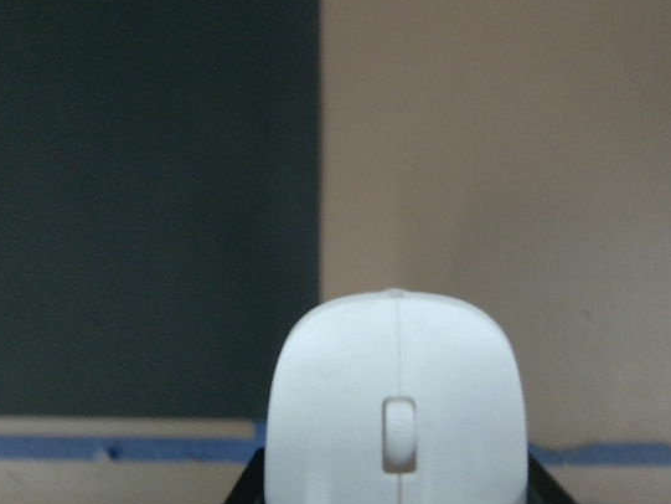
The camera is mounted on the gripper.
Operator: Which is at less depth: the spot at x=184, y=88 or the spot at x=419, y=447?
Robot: The spot at x=419, y=447.
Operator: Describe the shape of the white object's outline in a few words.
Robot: Rounded, with a curved top end
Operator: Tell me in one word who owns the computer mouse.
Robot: Unknown
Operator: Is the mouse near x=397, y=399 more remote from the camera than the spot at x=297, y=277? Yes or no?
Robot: No.
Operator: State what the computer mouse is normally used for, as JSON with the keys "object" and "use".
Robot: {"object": "computer mouse", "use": "moving a pointer and clicking on a computer screen"}
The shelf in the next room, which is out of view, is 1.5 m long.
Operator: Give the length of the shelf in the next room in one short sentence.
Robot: The shelf in the next room is 1.5 m long.
